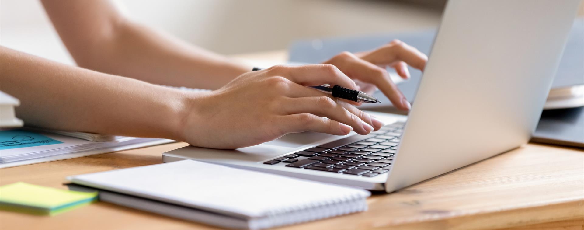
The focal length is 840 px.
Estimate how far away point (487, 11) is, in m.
0.578
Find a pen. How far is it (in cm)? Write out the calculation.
Location: (343, 93)
Opposite edges: (252, 69), (380, 102)
Size in the image = √((380 − 252)² + (102 − 69)²) = 132 px
Physical size ≈ 10.5 cm
Distance = focal length × physical size / size in the image = 840 × 10.5 / 132 = 66.8 cm
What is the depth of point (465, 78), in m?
0.585
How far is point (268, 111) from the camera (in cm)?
64.6
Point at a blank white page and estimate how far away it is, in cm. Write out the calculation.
Location: (219, 188)
Opposite edges: (70, 176), (369, 195)
Size in the image = √((369 − 70)² + (195 − 176)²) = 300 px
Physical size ≈ 19.3 cm
Distance = focal length × physical size / size in the image = 840 × 19.3 / 300 = 54.0 cm
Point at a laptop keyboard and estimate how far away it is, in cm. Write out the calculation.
Location: (350, 154)
Opposite edges: (264, 163), (399, 143)
Size in the image = √((399 − 264)² + (163 − 143)²) = 136 px
Physical size ≈ 10.3 cm
Distance = focal length × physical size / size in the image = 840 × 10.3 / 136 = 63.6 cm
